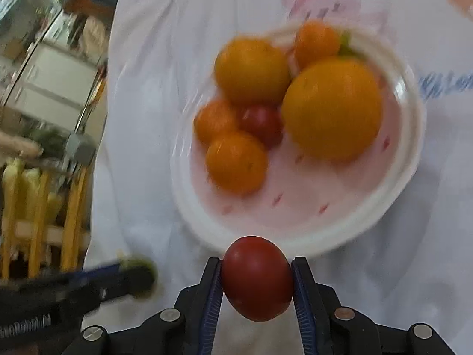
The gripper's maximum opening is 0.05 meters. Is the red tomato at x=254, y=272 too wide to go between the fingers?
no
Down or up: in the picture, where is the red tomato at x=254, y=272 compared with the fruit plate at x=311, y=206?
down
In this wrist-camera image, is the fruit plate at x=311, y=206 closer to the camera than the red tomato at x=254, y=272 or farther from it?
farther
